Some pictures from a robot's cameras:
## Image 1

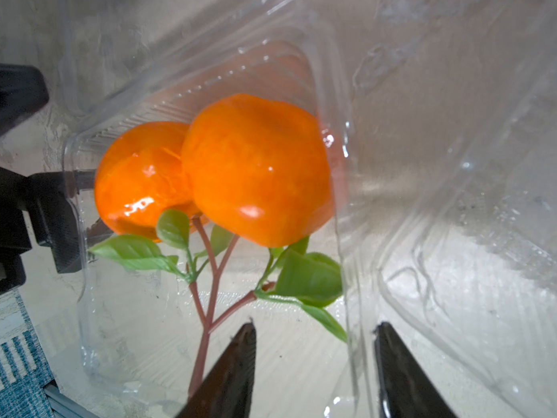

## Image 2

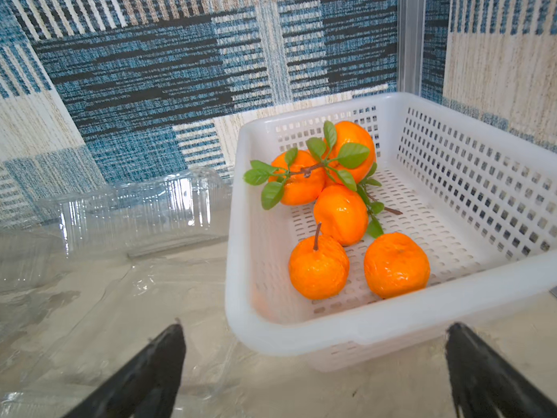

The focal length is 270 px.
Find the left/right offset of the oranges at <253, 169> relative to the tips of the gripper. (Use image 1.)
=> 0.9 inches left
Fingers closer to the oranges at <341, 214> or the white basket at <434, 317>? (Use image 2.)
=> the white basket
